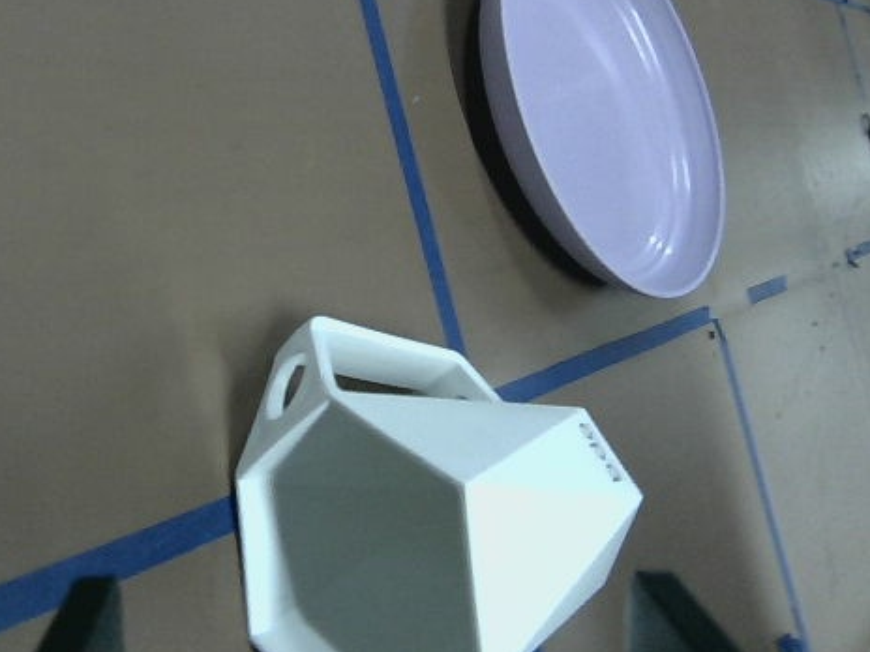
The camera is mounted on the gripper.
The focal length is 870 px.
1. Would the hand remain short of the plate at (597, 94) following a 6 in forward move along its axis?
yes
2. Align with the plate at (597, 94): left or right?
right
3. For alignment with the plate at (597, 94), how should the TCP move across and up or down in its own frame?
right: 5.2 in, up: 4.7 in
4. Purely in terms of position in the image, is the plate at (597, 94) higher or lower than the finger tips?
higher
